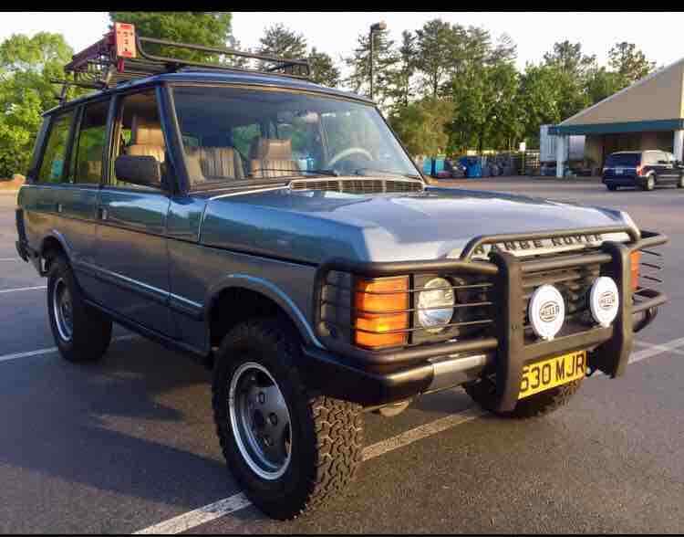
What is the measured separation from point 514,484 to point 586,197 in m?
22.2

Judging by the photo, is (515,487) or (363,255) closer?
(363,255)

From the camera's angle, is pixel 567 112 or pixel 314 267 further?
pixel 567 112

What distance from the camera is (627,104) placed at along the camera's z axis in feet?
125

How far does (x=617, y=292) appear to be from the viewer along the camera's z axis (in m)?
2.88

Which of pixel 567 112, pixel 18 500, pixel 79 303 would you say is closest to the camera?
pixel 18 500

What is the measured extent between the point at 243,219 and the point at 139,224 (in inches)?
42.4

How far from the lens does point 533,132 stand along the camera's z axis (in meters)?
51.6

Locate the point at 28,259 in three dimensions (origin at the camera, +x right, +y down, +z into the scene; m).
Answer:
(-2.97, -0.08, 6.05)

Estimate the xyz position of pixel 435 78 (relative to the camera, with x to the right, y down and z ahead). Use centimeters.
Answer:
(1078, -2181, 7362)

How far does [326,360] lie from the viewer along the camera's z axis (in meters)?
2.46

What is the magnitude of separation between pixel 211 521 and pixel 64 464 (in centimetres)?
103

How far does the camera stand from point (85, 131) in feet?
15.5

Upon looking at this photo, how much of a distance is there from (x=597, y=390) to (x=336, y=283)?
9.06 feet

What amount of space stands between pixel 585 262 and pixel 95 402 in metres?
3.21

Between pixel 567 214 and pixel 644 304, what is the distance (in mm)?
605

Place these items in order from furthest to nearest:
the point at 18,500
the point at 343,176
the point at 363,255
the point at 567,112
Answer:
the point at 567,112, the point at 343,176, the point at 18,500, the point at 363,255

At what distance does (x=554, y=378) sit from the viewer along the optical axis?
2.87 meters

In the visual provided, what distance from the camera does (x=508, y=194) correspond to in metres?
3.81

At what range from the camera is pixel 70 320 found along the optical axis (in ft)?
16.5

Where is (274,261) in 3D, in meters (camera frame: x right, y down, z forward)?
(-0.29, -0.03, 2.75)

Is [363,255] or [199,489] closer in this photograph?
[363,255]

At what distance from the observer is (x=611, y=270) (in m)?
2.93
